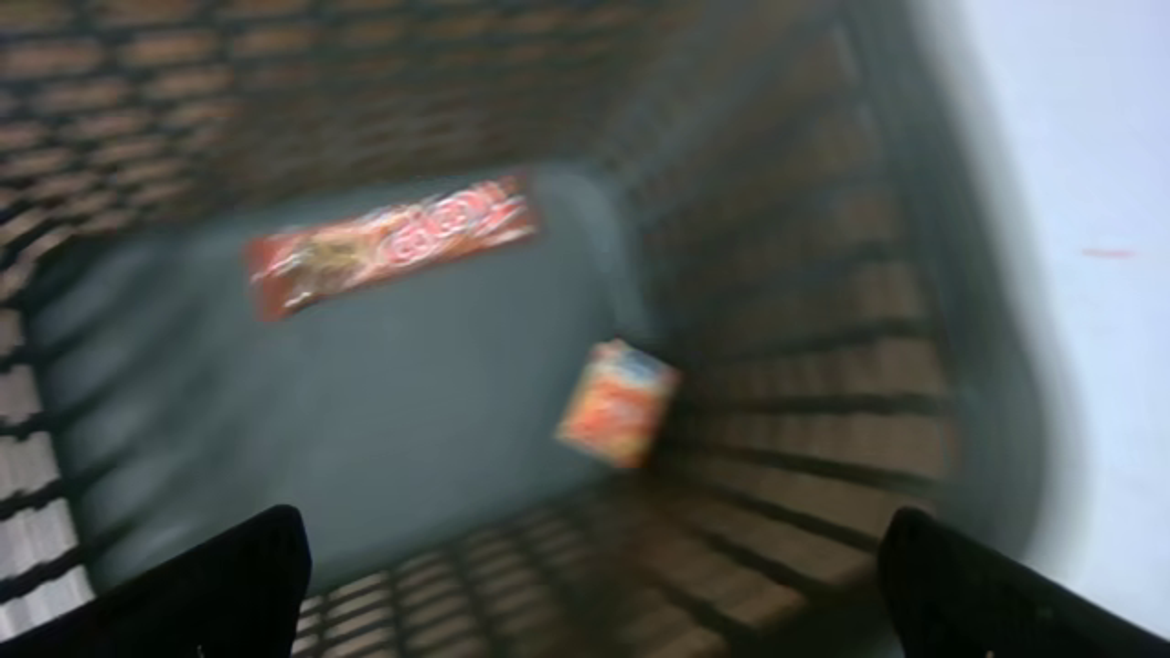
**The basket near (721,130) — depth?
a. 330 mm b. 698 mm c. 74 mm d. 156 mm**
a

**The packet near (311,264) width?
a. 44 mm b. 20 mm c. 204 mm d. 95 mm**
a

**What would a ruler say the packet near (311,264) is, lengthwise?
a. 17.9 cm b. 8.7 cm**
a

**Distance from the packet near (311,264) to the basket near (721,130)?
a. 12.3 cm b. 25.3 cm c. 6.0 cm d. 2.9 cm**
b

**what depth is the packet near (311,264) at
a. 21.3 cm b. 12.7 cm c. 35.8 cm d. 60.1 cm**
c

